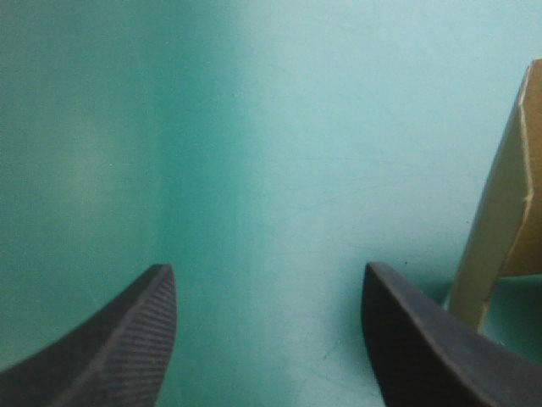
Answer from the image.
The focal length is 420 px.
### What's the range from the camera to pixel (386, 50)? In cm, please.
41.2

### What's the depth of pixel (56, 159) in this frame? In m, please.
0.343

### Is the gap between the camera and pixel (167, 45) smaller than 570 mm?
Yes.

